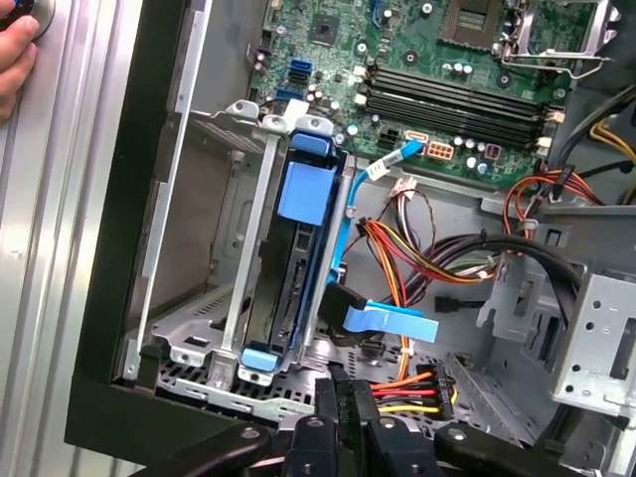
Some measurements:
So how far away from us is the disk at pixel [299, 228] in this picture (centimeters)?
Approximately 18.8 cm.
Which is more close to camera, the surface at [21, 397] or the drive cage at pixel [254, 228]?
The drive cage at pixel [254, 228] is closer to the camera.
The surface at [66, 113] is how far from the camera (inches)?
It's 13.9 in away.
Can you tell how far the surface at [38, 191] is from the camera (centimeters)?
36.0 cm, roughly.
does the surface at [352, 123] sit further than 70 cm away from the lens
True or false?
false
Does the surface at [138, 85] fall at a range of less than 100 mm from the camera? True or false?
false
